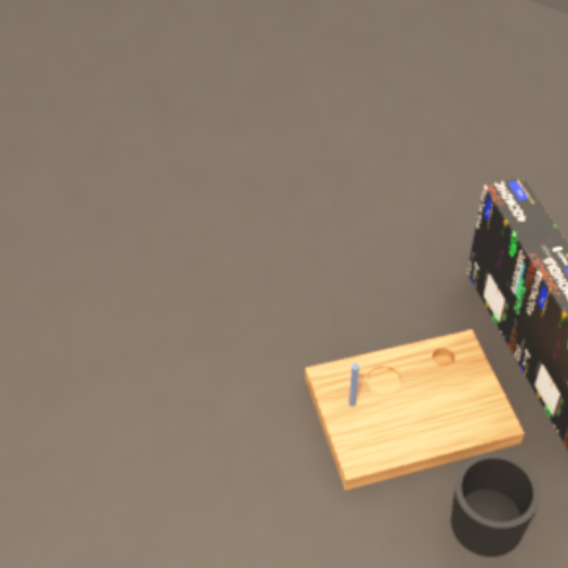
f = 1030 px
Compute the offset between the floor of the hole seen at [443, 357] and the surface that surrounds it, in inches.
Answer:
0.4 inches
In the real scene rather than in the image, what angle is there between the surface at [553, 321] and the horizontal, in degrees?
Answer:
90 degrees
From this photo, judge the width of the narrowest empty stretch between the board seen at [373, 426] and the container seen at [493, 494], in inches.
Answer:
1.1 inches
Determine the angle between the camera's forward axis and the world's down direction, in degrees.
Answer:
41 degrees
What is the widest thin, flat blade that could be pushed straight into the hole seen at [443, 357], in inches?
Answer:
0.8 inches
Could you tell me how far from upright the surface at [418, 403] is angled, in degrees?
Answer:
90 degrees
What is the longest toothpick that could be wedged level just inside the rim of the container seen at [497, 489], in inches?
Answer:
2.0 inches
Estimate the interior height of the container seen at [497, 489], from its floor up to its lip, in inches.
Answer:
1.6 inches
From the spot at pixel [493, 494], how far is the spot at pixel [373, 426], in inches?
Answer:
4.1 inches
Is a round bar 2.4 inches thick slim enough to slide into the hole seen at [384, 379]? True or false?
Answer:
false
